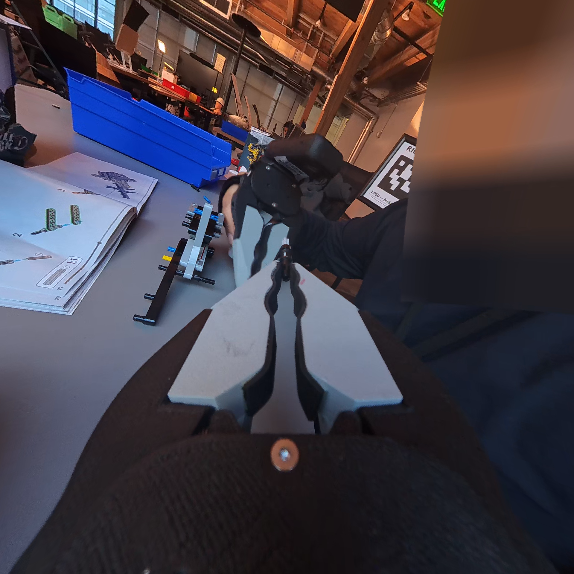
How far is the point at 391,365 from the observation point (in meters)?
0.07

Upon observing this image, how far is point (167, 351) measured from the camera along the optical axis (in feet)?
0.25

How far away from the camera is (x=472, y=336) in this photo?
24.4 cm

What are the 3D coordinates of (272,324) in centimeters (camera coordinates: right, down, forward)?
(-0.5, 1.5, 9.2)

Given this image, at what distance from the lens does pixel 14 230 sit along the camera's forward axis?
212 millimetres

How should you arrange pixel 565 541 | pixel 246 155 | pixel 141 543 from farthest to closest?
pixel 246 155 → pixel 565 541 → pixel 141 543

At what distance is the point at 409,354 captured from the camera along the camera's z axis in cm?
7.7

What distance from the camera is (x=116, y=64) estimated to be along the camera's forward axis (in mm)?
2575

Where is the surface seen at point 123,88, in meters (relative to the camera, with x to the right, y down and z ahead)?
(-1.935, -2.341, 2.860)

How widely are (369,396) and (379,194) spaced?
1.16m

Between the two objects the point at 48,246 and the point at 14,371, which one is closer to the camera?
the point at 14,371

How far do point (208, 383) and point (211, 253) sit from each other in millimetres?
242

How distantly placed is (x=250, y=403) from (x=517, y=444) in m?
0.25

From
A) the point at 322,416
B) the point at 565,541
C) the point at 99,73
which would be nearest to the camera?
the point at 322,416

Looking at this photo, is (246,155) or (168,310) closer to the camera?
(168,310)

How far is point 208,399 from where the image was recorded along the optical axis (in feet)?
0.21

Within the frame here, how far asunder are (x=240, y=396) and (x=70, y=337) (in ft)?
0.54

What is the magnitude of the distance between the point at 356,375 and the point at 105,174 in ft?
1.63

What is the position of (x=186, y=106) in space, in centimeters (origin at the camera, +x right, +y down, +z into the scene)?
(-195.5, -350.3, 470.4)

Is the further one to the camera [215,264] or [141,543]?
[215,264]

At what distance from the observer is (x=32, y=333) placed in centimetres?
15.6

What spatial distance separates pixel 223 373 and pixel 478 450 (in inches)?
2.56

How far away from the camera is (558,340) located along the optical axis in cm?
19.7
